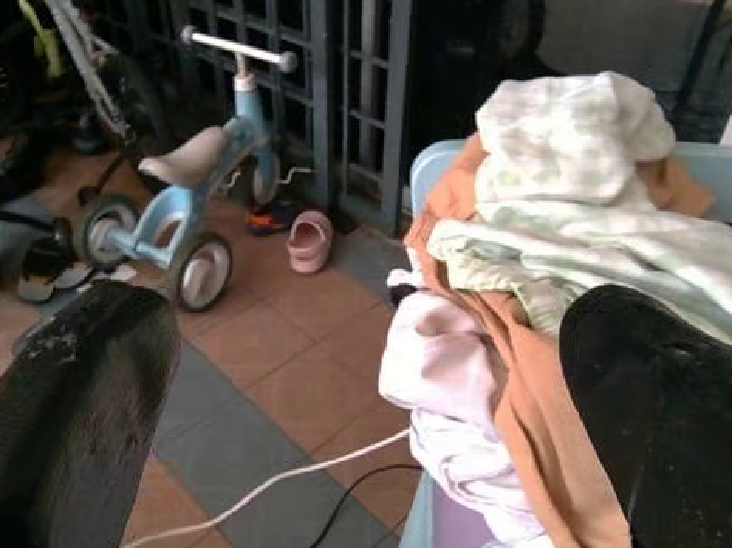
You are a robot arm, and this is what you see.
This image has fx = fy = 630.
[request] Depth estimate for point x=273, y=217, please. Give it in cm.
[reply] 143.3
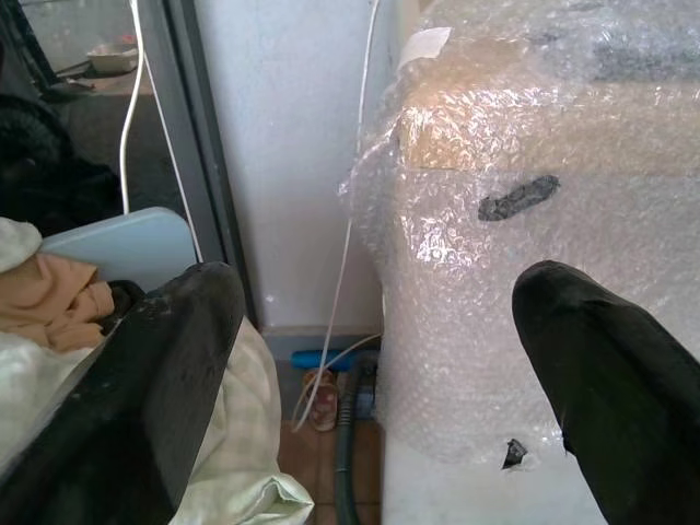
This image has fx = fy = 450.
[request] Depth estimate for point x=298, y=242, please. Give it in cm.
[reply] 95.8
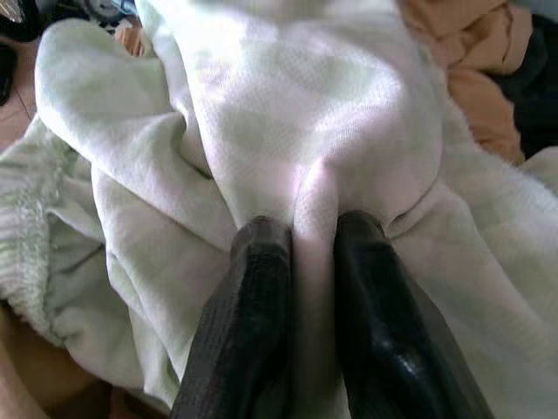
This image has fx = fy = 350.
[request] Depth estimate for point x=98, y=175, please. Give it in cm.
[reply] 10.9
